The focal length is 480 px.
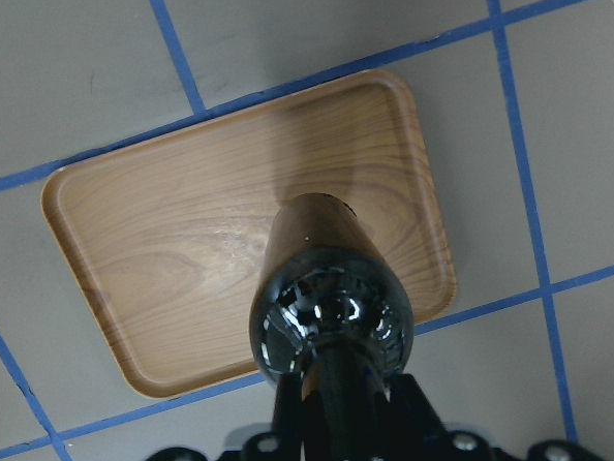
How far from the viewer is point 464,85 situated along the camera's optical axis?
1.260 feet

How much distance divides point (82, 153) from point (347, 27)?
0.759 feet

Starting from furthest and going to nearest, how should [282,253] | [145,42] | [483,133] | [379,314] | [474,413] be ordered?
[474,413], [483,133], [145,42], [282,253], [379,314]

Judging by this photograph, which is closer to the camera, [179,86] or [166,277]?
[179,86]

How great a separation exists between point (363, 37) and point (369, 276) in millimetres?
238

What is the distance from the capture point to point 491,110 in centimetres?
39.1

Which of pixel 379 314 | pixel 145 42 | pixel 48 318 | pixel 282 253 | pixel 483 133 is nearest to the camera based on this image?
pixel 379 314

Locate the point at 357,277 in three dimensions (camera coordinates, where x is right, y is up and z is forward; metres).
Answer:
(0.021, -0.020, 0.202)

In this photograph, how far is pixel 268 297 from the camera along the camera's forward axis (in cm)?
20.6

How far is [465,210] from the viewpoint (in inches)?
16.30

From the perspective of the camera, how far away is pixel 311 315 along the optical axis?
0.193m

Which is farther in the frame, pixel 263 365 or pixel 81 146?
pixel 81 146

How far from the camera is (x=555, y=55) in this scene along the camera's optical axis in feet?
1.249

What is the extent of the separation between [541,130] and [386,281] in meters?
0.271

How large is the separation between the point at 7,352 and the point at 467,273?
0.419 metres

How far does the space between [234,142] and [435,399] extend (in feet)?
1.021

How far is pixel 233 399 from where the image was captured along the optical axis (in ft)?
1.498

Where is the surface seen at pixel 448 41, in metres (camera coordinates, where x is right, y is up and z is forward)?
(0.110, 0.147, 0.374)

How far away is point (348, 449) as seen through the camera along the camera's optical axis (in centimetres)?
12.5

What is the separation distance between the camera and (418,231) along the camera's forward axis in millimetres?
415

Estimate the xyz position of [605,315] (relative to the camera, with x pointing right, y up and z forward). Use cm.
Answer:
(28.3, -8.1, 45.1)

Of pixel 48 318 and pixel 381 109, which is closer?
pixel 381 109

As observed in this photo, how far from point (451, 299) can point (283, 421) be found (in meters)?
0.326
